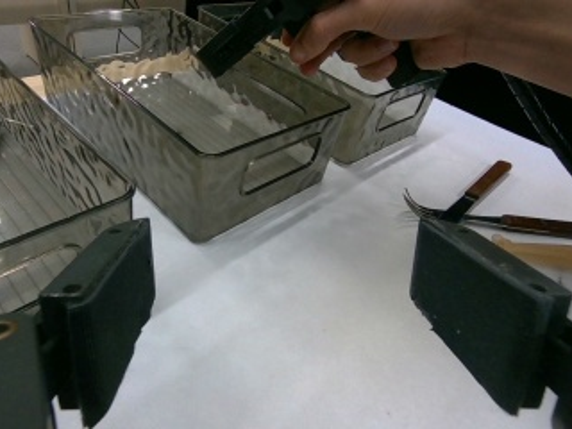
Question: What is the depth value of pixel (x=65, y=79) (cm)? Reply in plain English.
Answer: Measured from the camera, pixel (x=65, y=79) is 32.0cm away.

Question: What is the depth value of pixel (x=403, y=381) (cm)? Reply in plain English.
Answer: Measured from the camera, pixel (x=403, y=381) is 23.0cm away.

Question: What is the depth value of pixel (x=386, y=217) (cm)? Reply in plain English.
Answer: Measured from the camera, pixel (x=386, y=217) is 34.7cm away.

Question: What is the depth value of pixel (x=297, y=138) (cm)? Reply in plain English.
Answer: Measured from the camera, pixel (x=297, y=138) is 28.3cm away.

